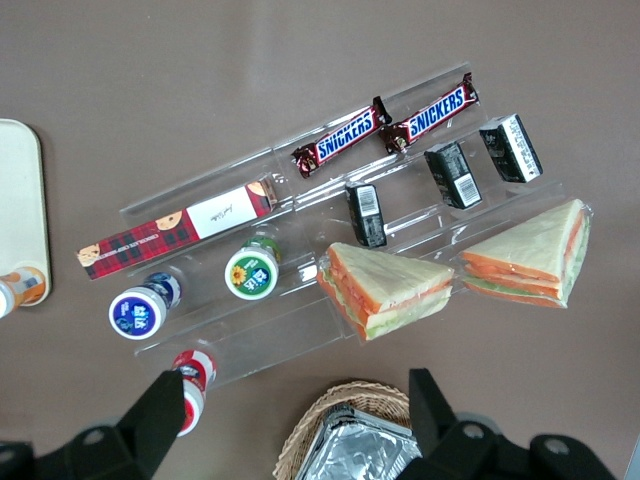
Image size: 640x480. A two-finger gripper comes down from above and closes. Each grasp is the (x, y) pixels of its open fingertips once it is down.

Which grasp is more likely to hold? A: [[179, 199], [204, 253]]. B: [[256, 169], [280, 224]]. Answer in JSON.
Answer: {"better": "A", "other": "off_balance"}

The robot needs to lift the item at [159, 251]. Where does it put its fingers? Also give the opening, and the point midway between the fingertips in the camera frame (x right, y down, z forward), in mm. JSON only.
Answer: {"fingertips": [[178, 200], [201, 256]], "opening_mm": 75, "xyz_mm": [-168, -14, 480]}

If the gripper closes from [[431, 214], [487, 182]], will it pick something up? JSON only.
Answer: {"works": true}

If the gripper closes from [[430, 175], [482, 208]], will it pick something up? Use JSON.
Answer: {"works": false, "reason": "blocked"}

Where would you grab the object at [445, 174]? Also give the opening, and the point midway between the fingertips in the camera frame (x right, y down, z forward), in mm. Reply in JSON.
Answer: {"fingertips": [[421, 189], [475, 157]], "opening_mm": 72, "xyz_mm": [145, -78, 449]}

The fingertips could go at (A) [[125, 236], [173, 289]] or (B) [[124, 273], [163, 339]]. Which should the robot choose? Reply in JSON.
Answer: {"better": "B", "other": "slips"}

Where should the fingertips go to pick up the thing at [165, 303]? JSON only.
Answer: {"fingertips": [[122, 281], [170, 330]]}

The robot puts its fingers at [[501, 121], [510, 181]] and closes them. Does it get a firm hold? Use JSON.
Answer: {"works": false, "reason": "too_narrow"}

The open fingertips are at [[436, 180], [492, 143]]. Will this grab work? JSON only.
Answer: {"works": false, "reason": "finger_hits_object"}

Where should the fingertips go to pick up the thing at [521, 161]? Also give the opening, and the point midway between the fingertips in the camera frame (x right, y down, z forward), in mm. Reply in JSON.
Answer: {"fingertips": [[480, 168], [531, 134]], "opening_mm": 70, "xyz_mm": [211, -103, 445]}

